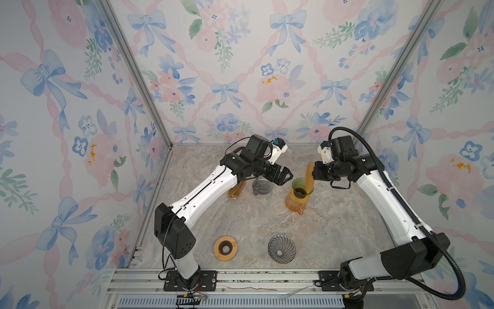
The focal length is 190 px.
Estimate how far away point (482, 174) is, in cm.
56.4
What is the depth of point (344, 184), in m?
1.056
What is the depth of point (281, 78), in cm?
96.1
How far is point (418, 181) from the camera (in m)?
0.794
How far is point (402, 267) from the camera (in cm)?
42.7
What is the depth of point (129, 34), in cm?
80.0
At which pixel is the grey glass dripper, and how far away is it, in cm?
(281, 249), 81.4 cm
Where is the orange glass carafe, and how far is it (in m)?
(295, 204), 0.882 m
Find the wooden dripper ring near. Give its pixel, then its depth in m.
(225, 248), 0.836 m
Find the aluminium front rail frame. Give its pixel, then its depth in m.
(236, 289), 0.741 m
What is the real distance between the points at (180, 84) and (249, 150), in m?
0.633
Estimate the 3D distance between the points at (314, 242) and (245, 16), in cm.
99.6
